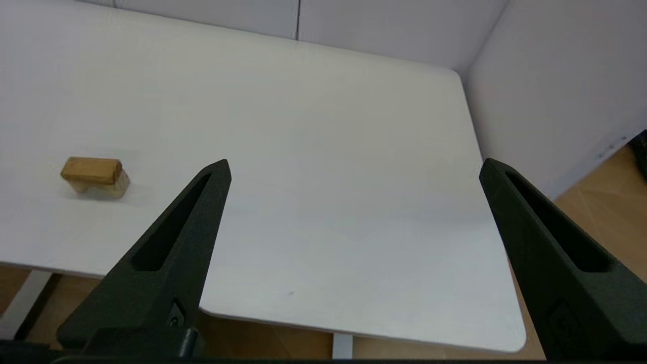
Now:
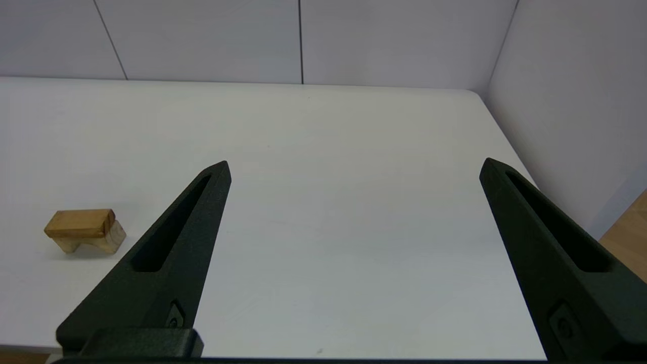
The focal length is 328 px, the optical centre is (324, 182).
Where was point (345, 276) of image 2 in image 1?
[313, 236]
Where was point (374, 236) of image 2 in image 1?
[341, 205]
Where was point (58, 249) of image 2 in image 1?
[71, 189]
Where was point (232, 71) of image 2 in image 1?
[227, 16]
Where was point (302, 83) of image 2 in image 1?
[296, 38]
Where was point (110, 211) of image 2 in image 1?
[118, 162]
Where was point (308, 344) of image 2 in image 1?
[279, 285]
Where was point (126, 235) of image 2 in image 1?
[130, 182]
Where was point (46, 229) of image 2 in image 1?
[62, 174]
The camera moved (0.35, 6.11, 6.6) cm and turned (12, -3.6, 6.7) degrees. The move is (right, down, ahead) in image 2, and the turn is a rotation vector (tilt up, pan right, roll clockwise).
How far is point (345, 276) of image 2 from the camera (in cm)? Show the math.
Same point in image 1: (313, 236)
Lens distortion: small
With the camera's turn undone = (313, 236) rotated by (-12, 3.6, -6.7) degrees = (345, 310)
Shift in y = 310 − 276 = 34 px
Pixels from centre = 310 − 182 = 128 px
Depth = (focal length × move down − pixels from centre × move ahead) / shift = (328 × 6.11 − 128 × 6.6) / 34 = (2004.08 − 844.8) / 34 = 1159.28 / 34 = 34.1 cm
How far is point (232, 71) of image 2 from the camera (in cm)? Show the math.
Same point in image 1: (227, 16)
Lens distortion: small
With the camera's turn undone = (227, 16) rotated by (-12, 3.6, -6.7) degrees = (242, 107)
Shift in y = 107 − 71 = 36 px
Pixels from centre = 107 − 182 = -75 px
Depth = (focal length × move down − pixels from centre × move ahead) / shift = (328 × 6.11 − (-75) × 6.6) / 36 = (2004.08 − (-495)) / 36 = 2499.08 / 36 = 69.4 cm
